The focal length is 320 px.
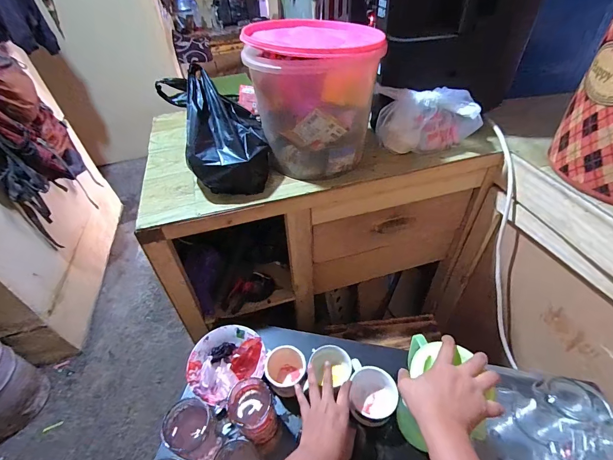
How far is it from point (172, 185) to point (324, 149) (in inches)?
13.23

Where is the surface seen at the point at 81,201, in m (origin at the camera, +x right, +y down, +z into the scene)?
(-1.252, -0.162, 1.727)

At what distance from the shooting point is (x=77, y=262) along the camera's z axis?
1.689 metres

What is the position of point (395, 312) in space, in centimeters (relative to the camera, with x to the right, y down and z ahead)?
(33.3, 30.8, 122.5)

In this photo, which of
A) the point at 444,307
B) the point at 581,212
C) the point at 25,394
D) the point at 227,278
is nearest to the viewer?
the point at 581,212

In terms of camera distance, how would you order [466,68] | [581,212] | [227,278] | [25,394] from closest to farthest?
[581,212]
[466,68]
[227,278]
[25,394]

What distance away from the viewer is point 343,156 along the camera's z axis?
63.8 cm

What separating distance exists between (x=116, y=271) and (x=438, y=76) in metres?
2.025

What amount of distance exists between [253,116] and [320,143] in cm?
20.8

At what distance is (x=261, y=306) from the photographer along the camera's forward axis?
2.684ft

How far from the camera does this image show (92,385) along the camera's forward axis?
4.784 ft

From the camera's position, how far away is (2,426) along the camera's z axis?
1.312 meters

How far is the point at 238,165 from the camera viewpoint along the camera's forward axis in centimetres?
57.4

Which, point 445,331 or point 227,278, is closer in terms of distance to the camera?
point 227,278

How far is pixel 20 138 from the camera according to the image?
1237 millimetres

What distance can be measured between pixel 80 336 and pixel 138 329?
0.295 metres

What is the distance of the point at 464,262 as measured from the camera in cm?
93.1

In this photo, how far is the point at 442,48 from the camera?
639 mm

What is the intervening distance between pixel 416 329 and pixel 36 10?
8.012 feet

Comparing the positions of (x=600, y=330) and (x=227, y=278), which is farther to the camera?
(x=227, y=278)

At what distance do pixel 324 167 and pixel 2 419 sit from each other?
170.1cm

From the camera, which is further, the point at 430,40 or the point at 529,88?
the point at 529,88

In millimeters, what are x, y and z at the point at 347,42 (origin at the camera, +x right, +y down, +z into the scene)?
(74, -346, 580)
